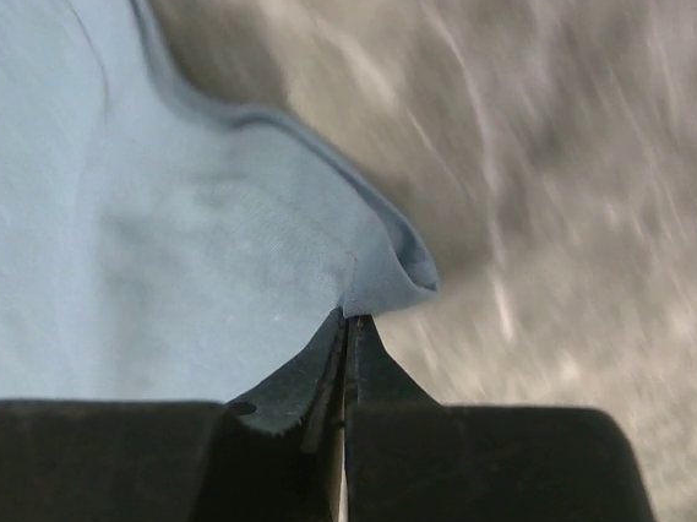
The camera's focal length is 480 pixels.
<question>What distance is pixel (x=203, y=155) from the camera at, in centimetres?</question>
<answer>The range from the camera to pixel (x=203, y=155) is 13 cm.</answer>
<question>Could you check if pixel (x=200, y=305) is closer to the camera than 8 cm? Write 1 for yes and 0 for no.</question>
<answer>0</answer>
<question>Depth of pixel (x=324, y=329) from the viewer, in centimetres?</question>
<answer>The range from the camera to pixel (x=324, y=329) is 12 cm.</answer>
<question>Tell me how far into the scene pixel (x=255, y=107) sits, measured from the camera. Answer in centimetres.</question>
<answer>Pixel (x=255, y=107) is at a depth of 12 cm.</answer>
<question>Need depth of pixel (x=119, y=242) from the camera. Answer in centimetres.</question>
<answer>The photo places pixel (x=119, y=242) at a depth of 15 cm.</answer>
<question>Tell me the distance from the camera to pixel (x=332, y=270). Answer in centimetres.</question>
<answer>Measured from the camera, pixel (x=332, y=270) is 14 cm away.</answer>
